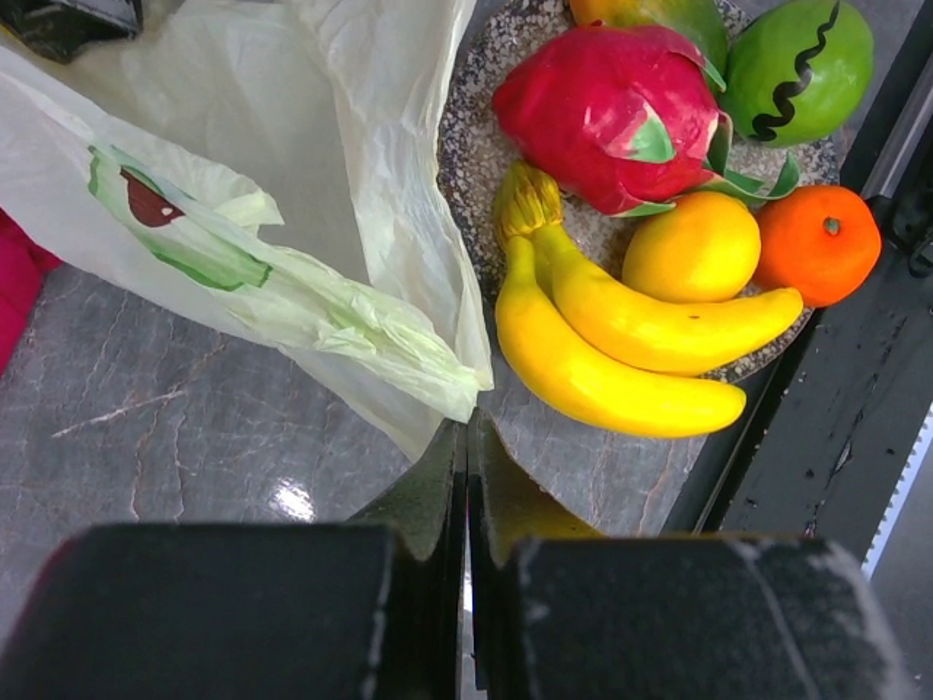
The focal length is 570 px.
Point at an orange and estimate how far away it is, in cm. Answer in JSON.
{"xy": [821, 239], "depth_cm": 32.6}
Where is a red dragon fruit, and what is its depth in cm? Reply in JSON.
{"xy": [610, 110], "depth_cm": 26.4}
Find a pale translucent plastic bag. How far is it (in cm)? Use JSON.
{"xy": [137, 105], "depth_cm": 24.4}
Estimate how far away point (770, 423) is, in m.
0.390
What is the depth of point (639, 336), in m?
0.280
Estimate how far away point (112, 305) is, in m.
0.299
